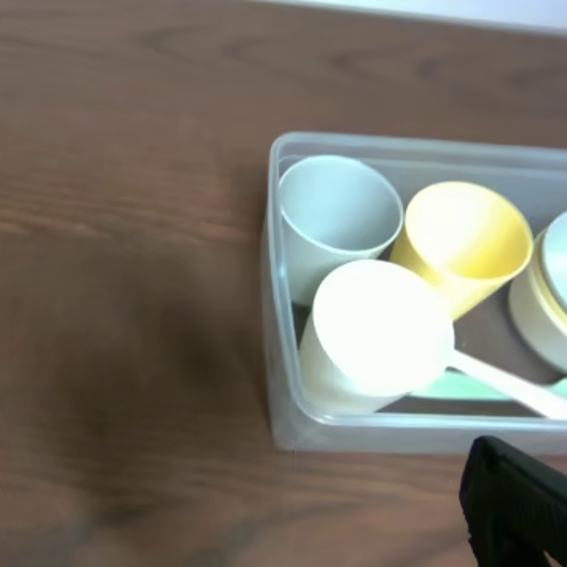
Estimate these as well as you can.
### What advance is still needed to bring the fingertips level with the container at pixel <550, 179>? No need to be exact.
27 centimeters along the approach axis.

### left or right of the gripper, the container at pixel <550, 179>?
The answer is right.

